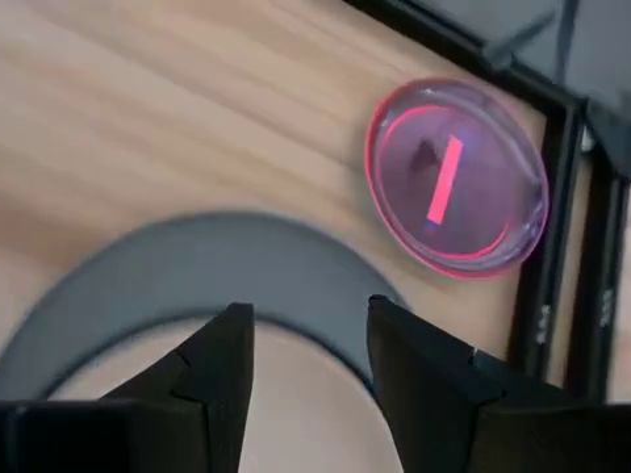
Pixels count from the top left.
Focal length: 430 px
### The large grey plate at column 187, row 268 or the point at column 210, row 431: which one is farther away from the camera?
large grey plate at column 187, row 268

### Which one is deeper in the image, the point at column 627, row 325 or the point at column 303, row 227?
point at column 627, row 325

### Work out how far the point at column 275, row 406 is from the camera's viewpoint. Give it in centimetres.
25.7

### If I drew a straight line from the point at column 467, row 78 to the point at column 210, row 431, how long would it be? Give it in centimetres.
39.0

